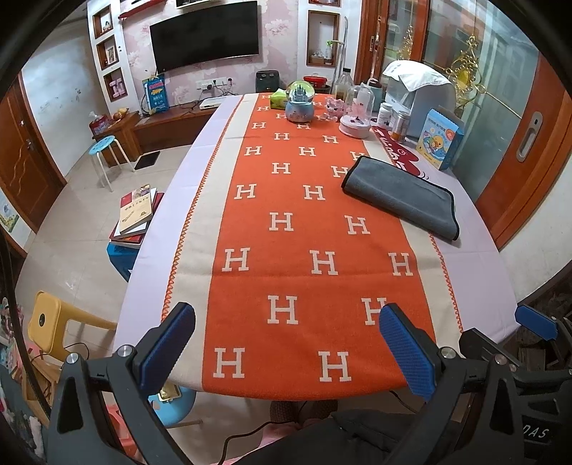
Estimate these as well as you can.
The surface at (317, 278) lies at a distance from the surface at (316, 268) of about 0.020 m.
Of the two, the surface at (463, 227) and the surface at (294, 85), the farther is the surface at (294, 85).
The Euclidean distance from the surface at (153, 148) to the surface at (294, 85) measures 2.133 m.
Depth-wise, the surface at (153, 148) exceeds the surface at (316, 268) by 1.640 m.
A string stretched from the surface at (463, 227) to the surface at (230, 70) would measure 2.403 m.
